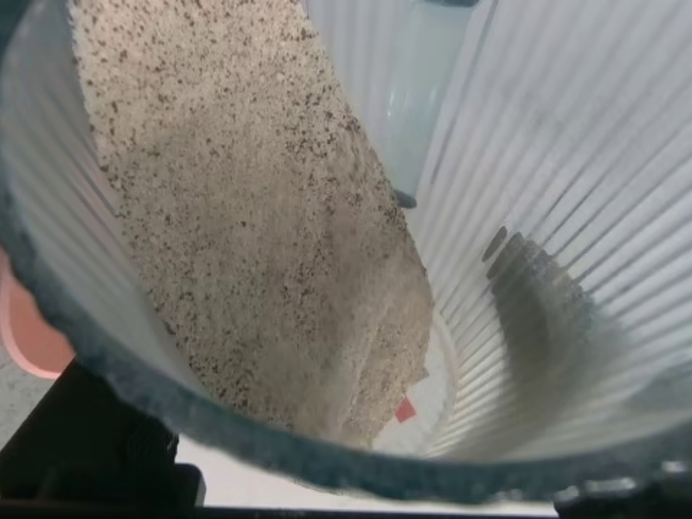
Prompt: i need the depth for the spot at pixel [90, 401]
1) 7.7 cm 2) 4.2 cm
Response: 1) 7.7 cm

Prompt: Along the viewing direction, how far away is the spot at pixel [92, 475]?
1) 6.8 cm 2) 27.0 cm 3) 53.9 cm 4) 13.5 cm
Response: 1) 6.8 cm

Prompt: How much distance lies between the spot at pixel [160, 447] and the spot at pixel [120, 495], point to point?
Response: 1.1 cm

Prompt: Distance, the spot at pixel [90, 401] to the spot at pixel [65, 420]?
Response: 0.5 cm

